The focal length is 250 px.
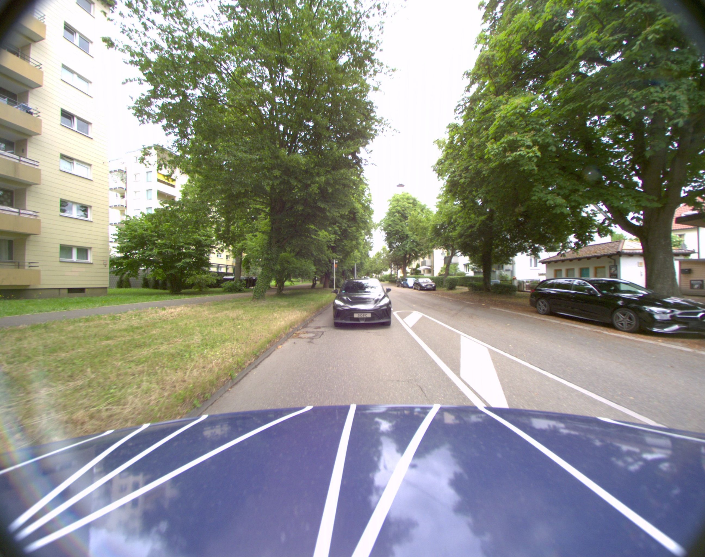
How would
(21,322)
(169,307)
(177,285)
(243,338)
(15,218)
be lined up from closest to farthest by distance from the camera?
(243,338), (21,322), (169,307), (15,218), (177,285)

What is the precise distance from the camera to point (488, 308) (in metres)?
12.4

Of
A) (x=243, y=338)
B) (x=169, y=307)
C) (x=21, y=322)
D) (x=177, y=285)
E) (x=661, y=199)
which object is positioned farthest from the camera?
(x=177, y=285)

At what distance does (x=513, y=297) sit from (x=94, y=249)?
27.1 m

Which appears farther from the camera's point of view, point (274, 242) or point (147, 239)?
point (147, 239)

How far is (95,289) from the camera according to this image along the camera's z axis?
51.8 ft

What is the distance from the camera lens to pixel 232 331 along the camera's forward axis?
632 centimetres

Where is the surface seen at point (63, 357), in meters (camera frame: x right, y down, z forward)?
(-4.72, 1.23, 4.02)

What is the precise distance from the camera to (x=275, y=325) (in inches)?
288

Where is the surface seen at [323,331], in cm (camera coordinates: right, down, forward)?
(-95, 159, 785)

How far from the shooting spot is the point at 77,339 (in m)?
5.32

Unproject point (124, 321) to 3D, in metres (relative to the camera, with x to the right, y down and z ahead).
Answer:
(-7.40, 1.30, 7.99)

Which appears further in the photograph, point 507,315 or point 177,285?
point 177,285

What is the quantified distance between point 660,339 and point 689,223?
9.11m

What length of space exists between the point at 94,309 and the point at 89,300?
492 cm

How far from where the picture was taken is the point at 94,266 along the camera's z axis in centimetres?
1573

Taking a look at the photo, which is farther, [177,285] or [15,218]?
[177,285]

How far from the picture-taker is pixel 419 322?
8.82m

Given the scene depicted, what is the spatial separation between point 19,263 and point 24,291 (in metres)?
1.54

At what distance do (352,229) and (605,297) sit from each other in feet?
57.4

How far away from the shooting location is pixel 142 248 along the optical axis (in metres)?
16.4

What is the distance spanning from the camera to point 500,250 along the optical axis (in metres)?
20.8

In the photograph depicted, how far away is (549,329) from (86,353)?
11.0 metres
